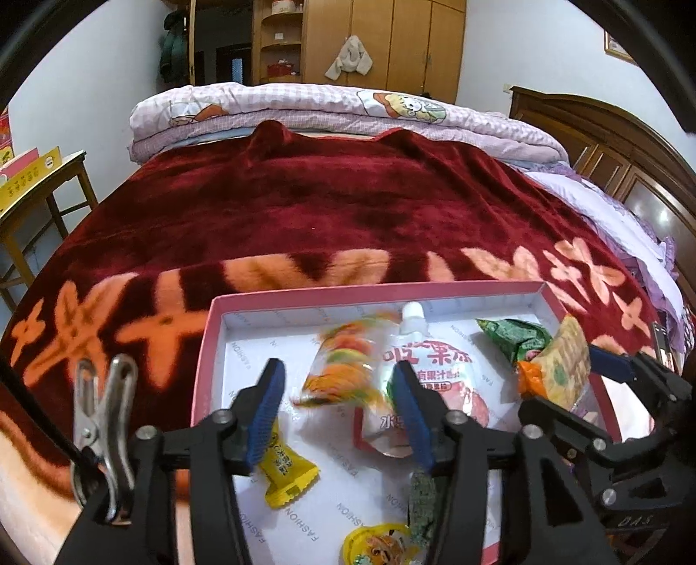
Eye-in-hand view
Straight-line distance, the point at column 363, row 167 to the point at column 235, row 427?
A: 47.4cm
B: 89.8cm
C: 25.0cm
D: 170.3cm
A
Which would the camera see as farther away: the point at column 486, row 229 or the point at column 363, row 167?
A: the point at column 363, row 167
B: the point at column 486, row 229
A
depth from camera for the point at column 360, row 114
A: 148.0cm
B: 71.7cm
B
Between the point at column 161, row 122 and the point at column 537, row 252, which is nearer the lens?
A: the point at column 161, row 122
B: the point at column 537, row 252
B
